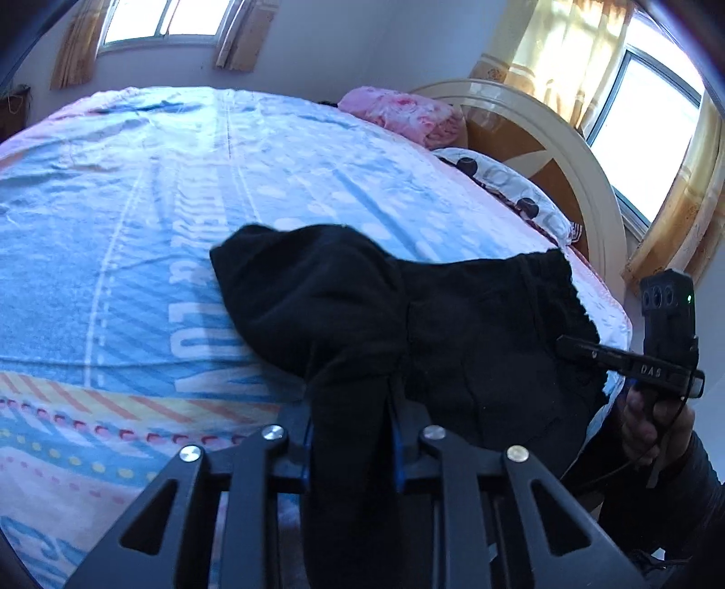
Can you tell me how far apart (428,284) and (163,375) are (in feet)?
0.569

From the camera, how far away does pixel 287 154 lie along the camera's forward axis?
35.8 cm

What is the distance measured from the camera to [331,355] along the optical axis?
10.6cm

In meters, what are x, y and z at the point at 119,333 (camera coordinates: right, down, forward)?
(-0.123, 0.013, 0.107)

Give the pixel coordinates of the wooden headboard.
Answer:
[544, 154]

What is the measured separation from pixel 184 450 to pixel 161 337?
0.077 m

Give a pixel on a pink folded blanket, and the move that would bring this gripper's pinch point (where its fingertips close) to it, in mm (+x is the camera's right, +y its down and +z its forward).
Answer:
[403,113], offset (226, -910, 867)

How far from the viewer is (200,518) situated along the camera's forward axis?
46mm

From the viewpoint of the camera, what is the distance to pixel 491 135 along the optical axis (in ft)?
3.501

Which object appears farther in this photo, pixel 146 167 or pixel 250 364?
pixel 146 167

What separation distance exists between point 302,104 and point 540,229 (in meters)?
1.009

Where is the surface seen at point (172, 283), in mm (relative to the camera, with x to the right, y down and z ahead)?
(-107, -15, 139)

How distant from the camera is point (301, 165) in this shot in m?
0.341

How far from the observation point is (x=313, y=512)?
7.9 centimetres

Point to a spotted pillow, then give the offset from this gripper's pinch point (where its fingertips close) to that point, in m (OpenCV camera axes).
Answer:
(508, 181), offset (0.536, -0.479, 0.648)

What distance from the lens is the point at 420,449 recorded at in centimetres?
7.3

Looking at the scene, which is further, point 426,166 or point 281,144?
point 426,166

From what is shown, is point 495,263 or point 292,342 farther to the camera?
point 495,263

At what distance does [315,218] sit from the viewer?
250 millimetres

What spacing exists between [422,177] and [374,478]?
0.603 m

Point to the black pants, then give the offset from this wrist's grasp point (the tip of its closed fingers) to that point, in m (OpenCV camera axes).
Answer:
[363, 317], offset (0.004, -0.032, -0.016)
